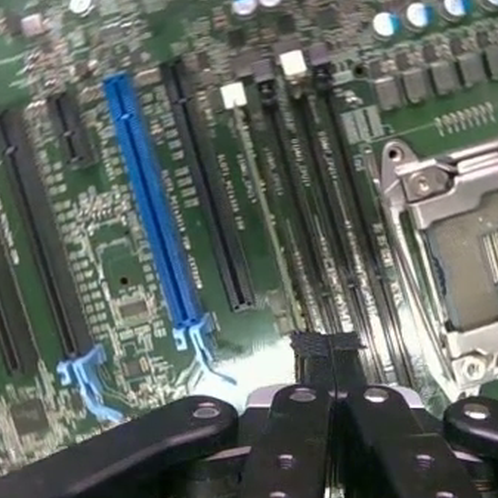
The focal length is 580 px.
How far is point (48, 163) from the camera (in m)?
0.209
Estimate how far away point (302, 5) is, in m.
0.210
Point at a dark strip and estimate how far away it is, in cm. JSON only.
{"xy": [6, 124], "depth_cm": 20.2}
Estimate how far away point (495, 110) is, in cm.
21.4
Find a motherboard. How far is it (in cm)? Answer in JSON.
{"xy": [390, 107], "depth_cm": 20.8}
